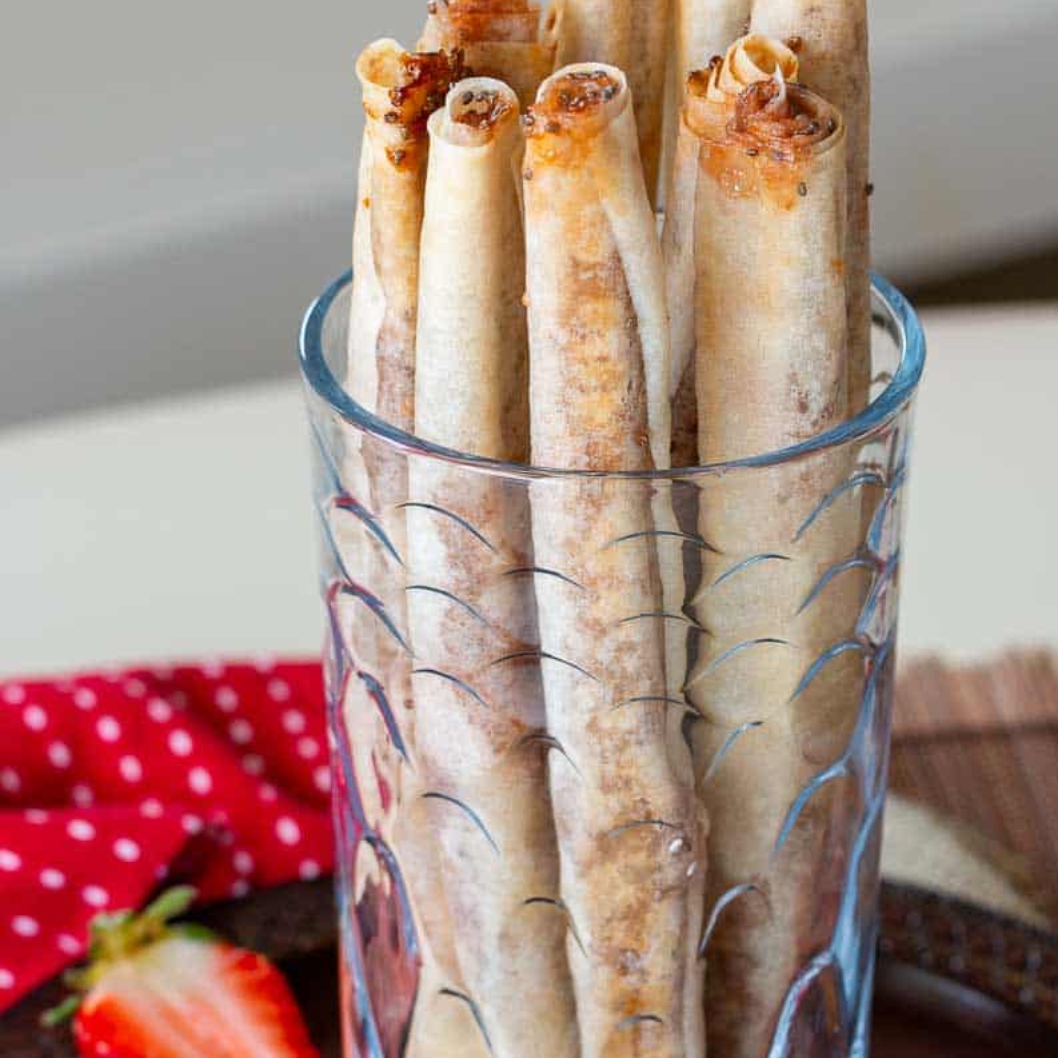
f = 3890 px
Measure the straight-line distance from the glass rim located at column 769, row 459 to the rolled wafer stick located at column 618, row 673. (Unit: cm) Answer in JSON. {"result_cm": 3}
quick check: the rolled wafer stick located at column 618, row 673 or the strawberry slice located at column 203, row 1050 closer to cam? Answer in JSON. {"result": "rolled wafer stick"}
Can you tell how far the glass rim is from the camera, in cm? Answer in JSON. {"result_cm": 47}
How much distance lies between the tall drinking glass located at column 754, row 782 and the strawberry slice located at column 203, row 1050, point to point, in cm? Answer in JSON. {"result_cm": 11}
